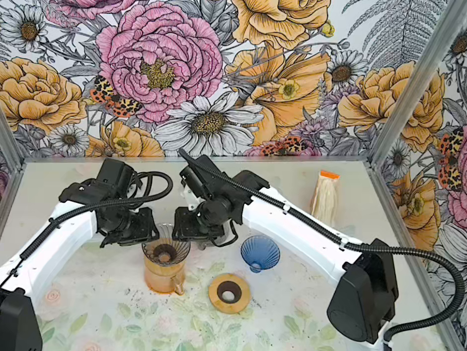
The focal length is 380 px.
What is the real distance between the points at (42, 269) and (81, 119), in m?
0.75
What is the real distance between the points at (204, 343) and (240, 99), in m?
0.67
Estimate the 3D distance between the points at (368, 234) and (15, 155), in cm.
110.8
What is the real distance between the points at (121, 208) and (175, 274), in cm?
25.2
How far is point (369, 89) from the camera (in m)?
1.08
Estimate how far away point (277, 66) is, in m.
1.03
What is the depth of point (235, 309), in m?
0.89
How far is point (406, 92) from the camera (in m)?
1.07
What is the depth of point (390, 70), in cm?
104.4
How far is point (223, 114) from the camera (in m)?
1.15
